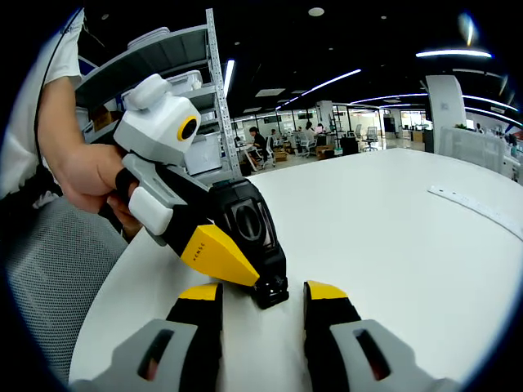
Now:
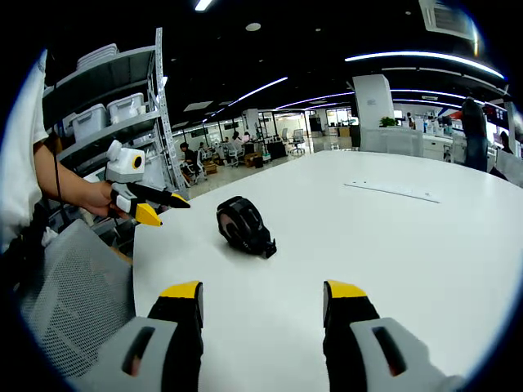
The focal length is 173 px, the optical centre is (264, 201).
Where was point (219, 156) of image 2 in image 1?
[291, 145]
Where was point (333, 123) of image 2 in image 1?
[406, 126]
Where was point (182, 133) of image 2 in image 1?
[254, 118]
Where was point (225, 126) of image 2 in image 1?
[299, 116]
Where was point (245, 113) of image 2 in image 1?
[319, 104]
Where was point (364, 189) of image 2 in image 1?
[452, 203]
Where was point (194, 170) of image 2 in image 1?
[263, 155]
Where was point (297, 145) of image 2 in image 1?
[371, 144]
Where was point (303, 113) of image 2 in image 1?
[378, 111]
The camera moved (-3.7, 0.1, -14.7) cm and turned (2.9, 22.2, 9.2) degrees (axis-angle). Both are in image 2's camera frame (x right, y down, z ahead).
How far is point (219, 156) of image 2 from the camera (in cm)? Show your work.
In image 1: (291, 145)
Lens distortion: small
Without the rotation = (291, 145) rotated by (-2.9, -22.2, -9.2) degrees = (215, 155)
Shift in x = 215 − 219 = -4 px, too small to triangulate
Depth ≈ 533.7 cm
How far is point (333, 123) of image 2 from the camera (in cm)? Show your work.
In image 1: (406, 126)
Lens distortion: too large to triangulate
Depth ≈ 481.9 cm
